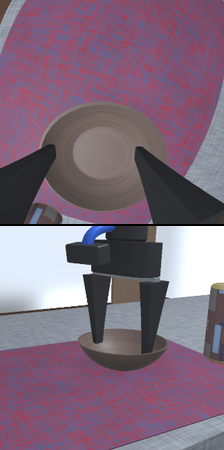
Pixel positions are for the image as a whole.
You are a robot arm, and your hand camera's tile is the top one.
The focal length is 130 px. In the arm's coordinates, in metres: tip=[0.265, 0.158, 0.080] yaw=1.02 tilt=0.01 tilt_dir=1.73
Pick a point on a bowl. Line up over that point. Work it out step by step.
Bowl: pixel (100, 155)
Going straight down, the gripper lands at: (95, 144)
Gap right in the image ≈ 0.005 m
Gap up in the image ≈ -0.016 m
Image right, in the arm's axes = (cos(yaw), sin(yaw)) = (cos(1.02), sin(1.02)) = (0.523, 0.852)
Image up, in the arm's axes = (-sin(yaw), cos(yaw)) = (-0.852, 0.523)
Move = gap right × image right + gap up × image up = 0.005 × (0.523, 0.852) + (-0.016) × (-0.852, 0.523) = (0.016, -0.004) m
Goal = tip + move = (0.265, 0.158) + (0.016, -0.004) = (0.281, 0.154) m
Distance to move = √(0.016² + (-0.004)²) = 0.016 m
Already lined up (within 0.02 m)? 0.016 < 0.02, so yes
